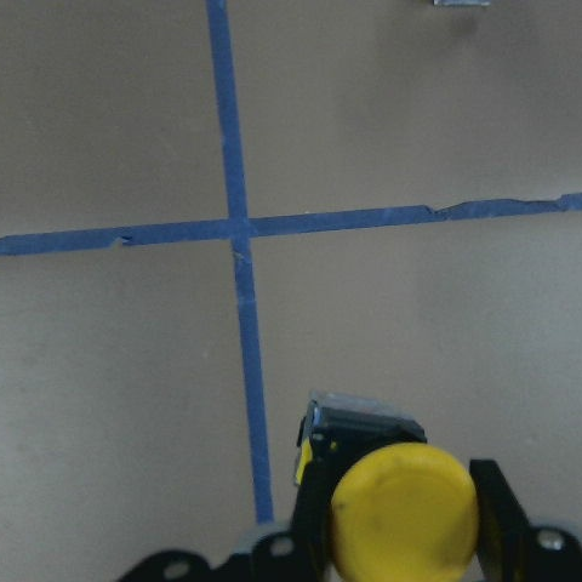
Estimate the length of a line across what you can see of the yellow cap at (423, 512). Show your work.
Real span ≈ 3.5 cm
Endpoints: (332, 512), (477, 512)
Span in the image = 477 − 332 = 145 px
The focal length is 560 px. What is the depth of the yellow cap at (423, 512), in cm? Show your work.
Distance = focal length × real span / span in the image = 560 × 3.5 / 145 = 13.5 cm
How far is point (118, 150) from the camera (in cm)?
28.1
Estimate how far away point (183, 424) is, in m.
0.308
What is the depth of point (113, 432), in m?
0.301
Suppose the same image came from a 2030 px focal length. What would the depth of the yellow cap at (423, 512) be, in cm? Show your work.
Distance = focal length × real span / span in the image = 2030 × 3.5 / 145 = 49.0 cm
